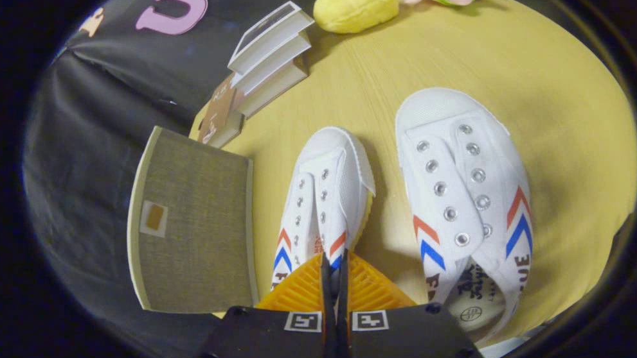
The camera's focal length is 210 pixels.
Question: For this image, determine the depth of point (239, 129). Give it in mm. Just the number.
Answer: 413

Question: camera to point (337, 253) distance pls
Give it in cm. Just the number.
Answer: 13

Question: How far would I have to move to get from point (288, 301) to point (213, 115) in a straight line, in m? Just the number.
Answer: 0.52

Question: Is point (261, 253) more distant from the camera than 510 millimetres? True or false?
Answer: false

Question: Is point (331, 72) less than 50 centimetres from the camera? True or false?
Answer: true

